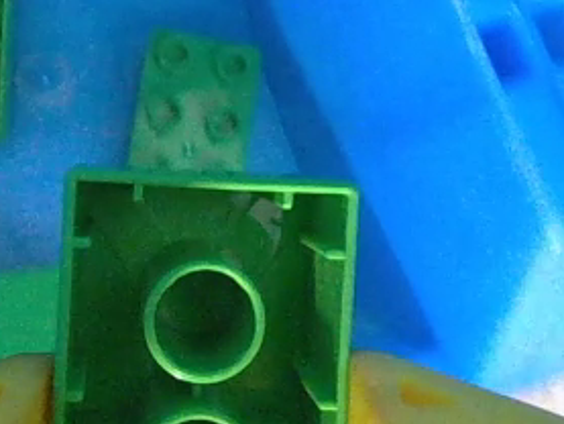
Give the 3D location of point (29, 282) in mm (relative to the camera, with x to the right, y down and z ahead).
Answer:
(-62, 17, 193)

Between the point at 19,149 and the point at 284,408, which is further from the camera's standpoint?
the point at 19,149

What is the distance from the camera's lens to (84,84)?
0.223 m

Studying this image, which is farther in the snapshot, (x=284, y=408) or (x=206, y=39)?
(x=206, y=39)

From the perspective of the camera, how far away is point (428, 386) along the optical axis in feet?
0.277

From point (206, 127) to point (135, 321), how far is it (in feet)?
0.419

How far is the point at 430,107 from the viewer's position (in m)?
0.155

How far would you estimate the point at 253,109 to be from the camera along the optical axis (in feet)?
0.715

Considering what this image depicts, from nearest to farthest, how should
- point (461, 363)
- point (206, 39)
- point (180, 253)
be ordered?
point (180, 253), point (461, 363), point (206, 39)

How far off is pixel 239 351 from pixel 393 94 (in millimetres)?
94

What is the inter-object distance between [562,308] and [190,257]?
9.7 cm

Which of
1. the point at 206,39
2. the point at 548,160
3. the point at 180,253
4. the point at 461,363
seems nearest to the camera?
the point at 180,253

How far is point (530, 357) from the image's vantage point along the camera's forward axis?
17.5 cm

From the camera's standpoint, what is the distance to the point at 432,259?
176 millimetres

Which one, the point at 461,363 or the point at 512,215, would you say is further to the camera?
the point at 461,363

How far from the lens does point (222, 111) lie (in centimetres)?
21.4

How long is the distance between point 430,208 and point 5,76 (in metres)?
0.111

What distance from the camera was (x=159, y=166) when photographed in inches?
8.25

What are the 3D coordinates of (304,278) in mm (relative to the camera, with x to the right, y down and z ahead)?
(2, 7, 94)

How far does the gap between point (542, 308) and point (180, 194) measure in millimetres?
91

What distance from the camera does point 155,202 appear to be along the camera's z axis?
0.292ft

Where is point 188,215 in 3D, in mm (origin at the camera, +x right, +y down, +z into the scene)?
(-11, 0, 90)

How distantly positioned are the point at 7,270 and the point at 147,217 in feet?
0.455
